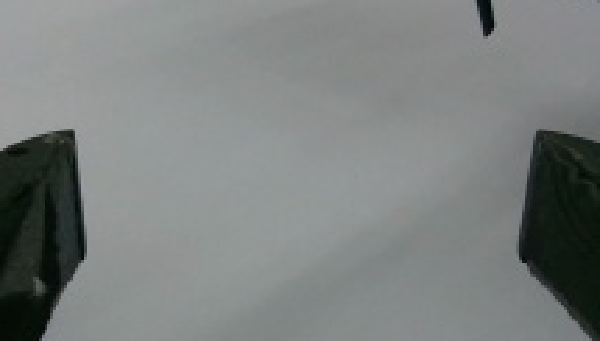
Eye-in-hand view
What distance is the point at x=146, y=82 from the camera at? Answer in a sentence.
Along the camera's viewing axis, the point at x=146, y=82 is 31.4 centimetres out.
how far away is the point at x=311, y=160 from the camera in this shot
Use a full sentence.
The camera's distance to the point at x=311, y=160 comes out to 29.5 centimetres.
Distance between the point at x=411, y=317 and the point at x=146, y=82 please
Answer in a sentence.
A straight line from the point at x=411, y=317 to the point at x=146, y=82 would be 17.7 centimetres long.
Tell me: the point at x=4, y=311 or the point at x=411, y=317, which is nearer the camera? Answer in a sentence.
Between the point at x=411, y=317 and the point at x=4, y=311, the nearer to the camera turns out to be the point at x=4, y=311.
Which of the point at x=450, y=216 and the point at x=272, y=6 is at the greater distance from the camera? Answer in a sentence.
Seen from the camera, of the point at x=450, y=216 and the point at x=272, y=6 the further one is the point at x=272, y=6.
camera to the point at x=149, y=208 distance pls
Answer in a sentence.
The point at x=149, y=208 appears at a camera distance of 24.9 centimetres.
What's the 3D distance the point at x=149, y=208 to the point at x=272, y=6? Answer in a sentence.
Going straight from the point at x=149, y=208 to the point at x=272, y=6 covers 20.7 centimetres.
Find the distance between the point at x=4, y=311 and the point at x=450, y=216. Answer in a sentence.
The actual distance between the point at x=4, y=311 and the point at x=450, y=216 is close to 23.9 centimetres.
